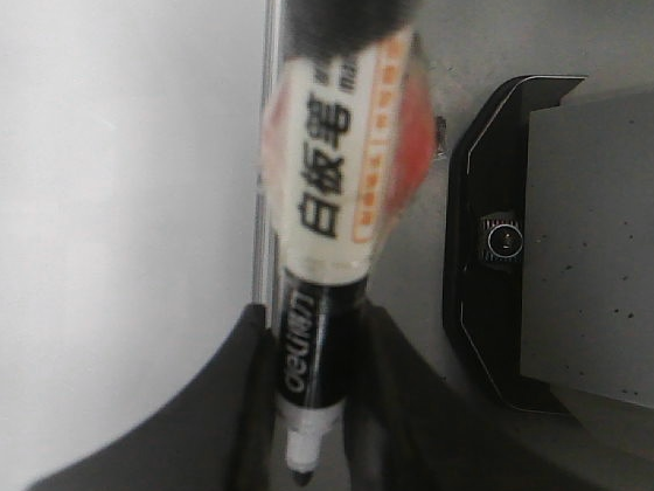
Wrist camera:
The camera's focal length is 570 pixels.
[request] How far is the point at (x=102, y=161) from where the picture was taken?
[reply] roughly 26.7 centimetres
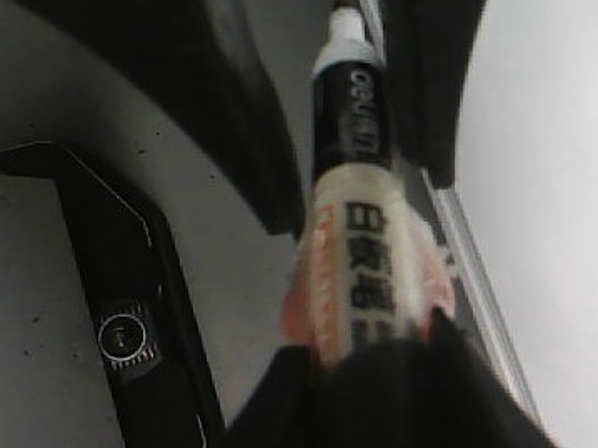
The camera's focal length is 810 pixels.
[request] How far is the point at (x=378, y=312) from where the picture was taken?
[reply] roughly 12.0 centimetres
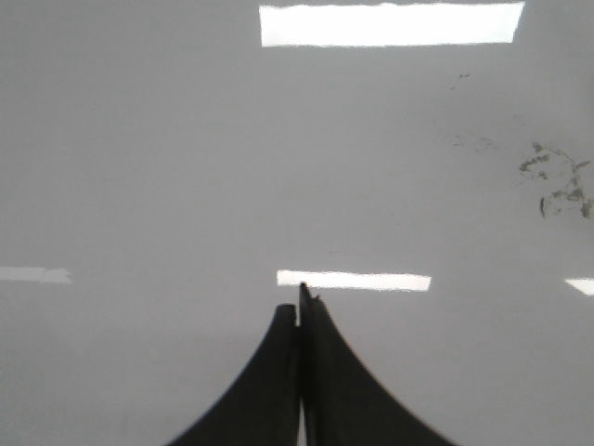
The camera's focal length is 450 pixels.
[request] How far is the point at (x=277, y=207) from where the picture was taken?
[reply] roughly 35.1 centimetres
